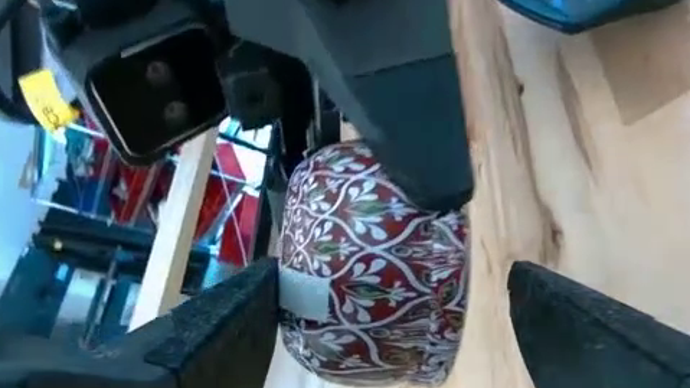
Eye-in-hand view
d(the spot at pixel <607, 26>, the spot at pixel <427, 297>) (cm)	23.4
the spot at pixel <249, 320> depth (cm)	7.4
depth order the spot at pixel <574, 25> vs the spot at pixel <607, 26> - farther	spot at pixel <607, 26>
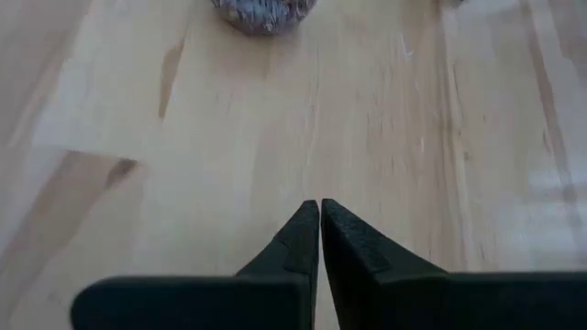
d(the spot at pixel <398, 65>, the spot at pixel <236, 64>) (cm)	10.6
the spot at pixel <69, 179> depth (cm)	11.2
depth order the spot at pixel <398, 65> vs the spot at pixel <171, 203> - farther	spot at pixel <398, 65>
